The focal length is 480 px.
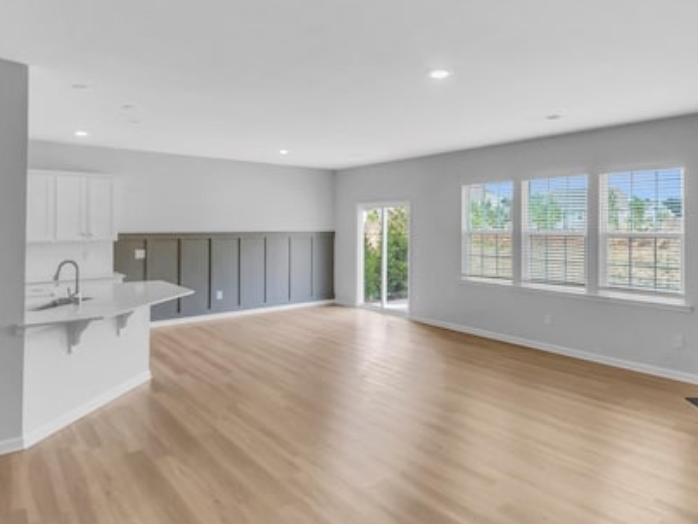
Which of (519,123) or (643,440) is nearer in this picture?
(643,440)

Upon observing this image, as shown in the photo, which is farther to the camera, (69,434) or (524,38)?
(69,434)

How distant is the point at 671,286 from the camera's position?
4813 millimetres

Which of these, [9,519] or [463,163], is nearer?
[9,519]

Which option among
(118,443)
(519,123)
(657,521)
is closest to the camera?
(657,521)

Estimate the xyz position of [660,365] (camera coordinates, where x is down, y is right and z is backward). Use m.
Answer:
(1.09, 3.29, -4.78)

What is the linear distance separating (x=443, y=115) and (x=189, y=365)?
3848 millimetres

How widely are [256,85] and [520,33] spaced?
2.13m

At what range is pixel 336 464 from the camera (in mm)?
3086

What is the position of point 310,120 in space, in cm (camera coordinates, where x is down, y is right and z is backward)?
(-150, -39, -523)

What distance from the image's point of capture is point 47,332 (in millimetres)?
3714

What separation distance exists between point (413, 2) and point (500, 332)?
16.6 ft

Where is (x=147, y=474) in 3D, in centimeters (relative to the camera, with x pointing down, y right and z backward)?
(131, -122, -305)

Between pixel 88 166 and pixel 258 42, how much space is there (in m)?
5.27

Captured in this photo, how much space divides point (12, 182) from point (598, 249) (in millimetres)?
5477

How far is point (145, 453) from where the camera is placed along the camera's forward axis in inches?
132

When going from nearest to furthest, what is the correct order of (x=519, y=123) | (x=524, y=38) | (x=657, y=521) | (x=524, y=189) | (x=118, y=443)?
1. (x=657, y=521)
2. (x=524, y=38)
3. (x=118, y=443)
4. (x=519, y=123)
5. (x=524, y=189)

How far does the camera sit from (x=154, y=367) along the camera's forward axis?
5486 mm

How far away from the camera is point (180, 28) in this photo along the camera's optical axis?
2897 millimetres

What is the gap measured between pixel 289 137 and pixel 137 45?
3.13 meters

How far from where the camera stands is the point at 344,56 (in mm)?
3243

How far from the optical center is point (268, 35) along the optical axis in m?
2.94

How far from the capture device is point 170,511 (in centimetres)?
263
